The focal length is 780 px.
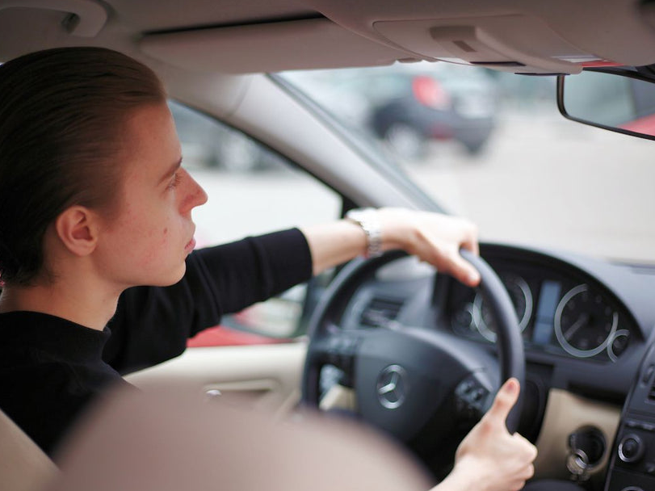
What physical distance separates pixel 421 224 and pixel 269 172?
638 centimetres

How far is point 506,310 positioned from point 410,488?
1.25 metres

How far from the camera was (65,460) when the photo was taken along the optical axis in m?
0.71

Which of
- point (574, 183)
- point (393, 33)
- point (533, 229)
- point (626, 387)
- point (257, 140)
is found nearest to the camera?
point (393, 33)

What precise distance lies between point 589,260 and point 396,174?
69 centimetres

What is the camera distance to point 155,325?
183 cm

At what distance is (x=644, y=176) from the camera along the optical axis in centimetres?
811

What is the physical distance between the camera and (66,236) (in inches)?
52.0

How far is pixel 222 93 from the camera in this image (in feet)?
7.13

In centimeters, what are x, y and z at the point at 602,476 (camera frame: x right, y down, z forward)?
(70, 59, 201)

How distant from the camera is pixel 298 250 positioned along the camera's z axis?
2022mm

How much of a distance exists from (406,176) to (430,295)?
43 centimetres

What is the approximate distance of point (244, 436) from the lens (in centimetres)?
63

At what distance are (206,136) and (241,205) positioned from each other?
2.90 feet

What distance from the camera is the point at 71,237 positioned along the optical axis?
133 cm

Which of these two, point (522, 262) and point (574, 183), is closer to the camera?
point (522, 262)

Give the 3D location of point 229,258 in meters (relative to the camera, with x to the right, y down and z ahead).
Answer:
(-0.25, 0.03, 1.97)

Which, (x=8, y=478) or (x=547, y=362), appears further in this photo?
(x=547, y=362)

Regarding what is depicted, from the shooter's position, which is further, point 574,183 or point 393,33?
point 574,183

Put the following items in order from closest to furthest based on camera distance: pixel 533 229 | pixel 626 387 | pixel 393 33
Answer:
1. pixel 393 33
2. pixel 626 387
3. pixel 533 229

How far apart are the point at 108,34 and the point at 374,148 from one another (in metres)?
1.14

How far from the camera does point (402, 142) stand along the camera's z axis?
31.7 feet

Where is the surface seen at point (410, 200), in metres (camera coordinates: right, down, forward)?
(0.27, -0.15, 2.58)
